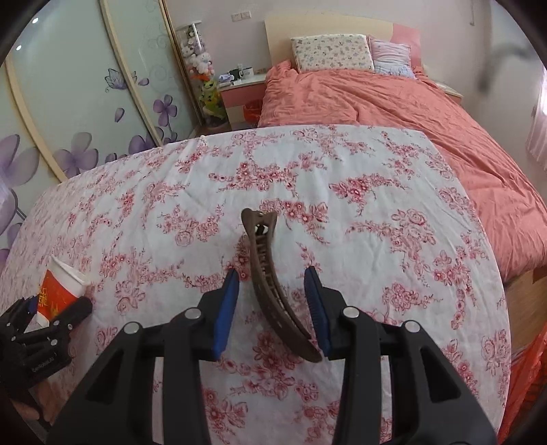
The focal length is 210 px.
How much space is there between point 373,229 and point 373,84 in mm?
1496

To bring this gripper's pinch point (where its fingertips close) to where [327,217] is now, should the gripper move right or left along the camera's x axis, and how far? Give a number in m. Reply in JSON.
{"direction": "right", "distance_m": 0.042}

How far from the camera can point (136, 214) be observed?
8.01 inches

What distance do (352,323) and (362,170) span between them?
0.162 metres

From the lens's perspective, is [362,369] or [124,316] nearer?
[362,369]

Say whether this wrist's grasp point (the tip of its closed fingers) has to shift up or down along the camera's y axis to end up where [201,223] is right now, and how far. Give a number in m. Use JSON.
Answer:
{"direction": "up", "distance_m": 0.037}

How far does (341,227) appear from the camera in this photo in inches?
6.06

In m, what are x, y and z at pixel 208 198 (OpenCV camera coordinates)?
(-0.062, -0.025, 0.196)

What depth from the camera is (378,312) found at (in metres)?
0.111

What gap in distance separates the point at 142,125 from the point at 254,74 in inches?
43.97

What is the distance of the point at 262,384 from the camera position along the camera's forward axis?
9.6 cm

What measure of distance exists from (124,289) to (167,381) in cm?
14.8

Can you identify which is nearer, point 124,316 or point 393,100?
point 124,316

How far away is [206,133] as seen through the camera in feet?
6.330

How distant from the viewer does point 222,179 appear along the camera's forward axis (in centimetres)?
21.0

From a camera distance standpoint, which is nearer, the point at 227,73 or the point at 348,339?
the point at 348,339

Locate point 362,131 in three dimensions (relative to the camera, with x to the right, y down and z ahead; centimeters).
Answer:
(11.7, -11.9, 23.5)

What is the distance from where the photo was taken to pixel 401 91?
101.4cm

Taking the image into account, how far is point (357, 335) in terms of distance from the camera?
0.203 ft

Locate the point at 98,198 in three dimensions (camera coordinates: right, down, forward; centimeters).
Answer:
(-27.6, -4.0, 24.9)

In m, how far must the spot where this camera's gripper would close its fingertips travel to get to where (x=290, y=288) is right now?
0.012

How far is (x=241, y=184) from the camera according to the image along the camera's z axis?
0.661ft

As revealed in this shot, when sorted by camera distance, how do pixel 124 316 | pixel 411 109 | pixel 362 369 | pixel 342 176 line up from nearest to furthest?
pixel 362 369, pixel 124 316, pixel 342 176, pixel 411 109

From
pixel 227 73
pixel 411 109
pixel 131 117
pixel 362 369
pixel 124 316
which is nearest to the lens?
pixel 362 369

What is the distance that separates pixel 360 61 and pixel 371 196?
1827 mm

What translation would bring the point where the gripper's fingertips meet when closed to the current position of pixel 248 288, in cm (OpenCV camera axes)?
(-1.7, 0.6, 0.6)

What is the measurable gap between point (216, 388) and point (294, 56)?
1946 millimetres
